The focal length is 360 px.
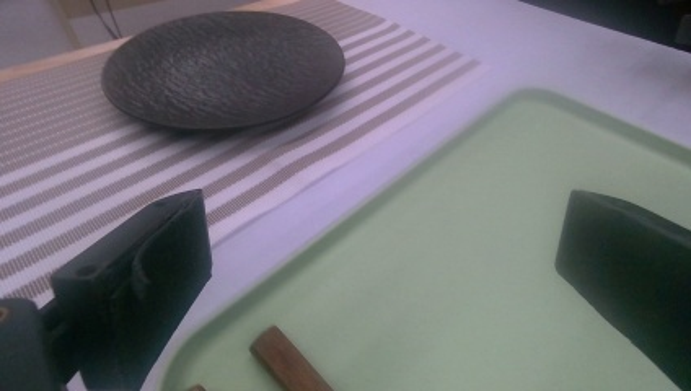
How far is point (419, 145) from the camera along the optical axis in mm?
286

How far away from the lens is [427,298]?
0.193 metres

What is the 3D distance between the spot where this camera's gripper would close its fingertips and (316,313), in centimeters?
9.6

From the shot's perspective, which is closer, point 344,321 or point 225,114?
point 344,321

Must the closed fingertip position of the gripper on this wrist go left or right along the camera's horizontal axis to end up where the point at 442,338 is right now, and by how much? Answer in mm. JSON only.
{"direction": "right", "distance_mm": 40}

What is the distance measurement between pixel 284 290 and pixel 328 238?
1.54 inches

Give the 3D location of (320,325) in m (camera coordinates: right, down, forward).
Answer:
(-0.013, 0.066, 0.180)

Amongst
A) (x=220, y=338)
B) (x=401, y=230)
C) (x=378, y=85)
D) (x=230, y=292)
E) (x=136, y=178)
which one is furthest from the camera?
(x=378, y=85)

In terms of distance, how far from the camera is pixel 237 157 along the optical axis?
265mm

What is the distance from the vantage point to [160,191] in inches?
9.37

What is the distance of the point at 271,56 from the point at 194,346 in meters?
0.281

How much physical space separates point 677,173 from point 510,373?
228mm

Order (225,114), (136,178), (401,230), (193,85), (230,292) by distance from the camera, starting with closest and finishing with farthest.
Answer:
(230,292) < (401,230) < (136,178) < (225,114) < (193,85)

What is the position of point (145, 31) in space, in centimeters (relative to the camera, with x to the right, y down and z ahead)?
(-19.5, -16.1, 34.4)

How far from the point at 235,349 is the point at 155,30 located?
328 mm

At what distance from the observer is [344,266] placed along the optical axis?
0.203 metres

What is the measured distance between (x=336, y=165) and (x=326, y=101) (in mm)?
83

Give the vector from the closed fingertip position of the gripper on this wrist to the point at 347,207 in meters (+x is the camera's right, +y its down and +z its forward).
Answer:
(-0.008, 0.006, 0.127)

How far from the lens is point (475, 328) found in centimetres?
18.3

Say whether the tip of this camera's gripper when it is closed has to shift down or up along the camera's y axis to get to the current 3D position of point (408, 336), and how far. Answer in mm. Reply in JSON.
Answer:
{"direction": "down", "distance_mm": 69}

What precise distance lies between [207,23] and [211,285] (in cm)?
30.0

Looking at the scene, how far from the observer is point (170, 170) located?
25.2 centimetres

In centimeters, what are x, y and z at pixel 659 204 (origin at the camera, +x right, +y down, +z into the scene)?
(22.2, 0.6, 24.8)

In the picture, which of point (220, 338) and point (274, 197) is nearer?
point (220, 338)

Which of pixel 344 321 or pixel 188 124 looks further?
pixel 188 124

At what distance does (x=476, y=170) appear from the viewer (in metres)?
0.264

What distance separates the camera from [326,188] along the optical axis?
24.9 cm
